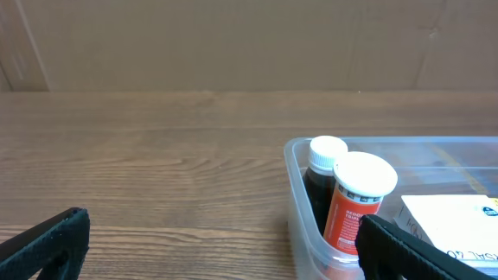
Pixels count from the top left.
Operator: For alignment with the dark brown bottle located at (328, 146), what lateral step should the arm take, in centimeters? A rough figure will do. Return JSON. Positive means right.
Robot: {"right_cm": 8}
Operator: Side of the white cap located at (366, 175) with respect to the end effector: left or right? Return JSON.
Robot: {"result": "right"}
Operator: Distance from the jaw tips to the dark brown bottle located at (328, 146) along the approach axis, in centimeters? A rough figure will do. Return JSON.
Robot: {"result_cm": 12}
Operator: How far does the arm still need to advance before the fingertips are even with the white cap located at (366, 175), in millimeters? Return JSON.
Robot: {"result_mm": 58}
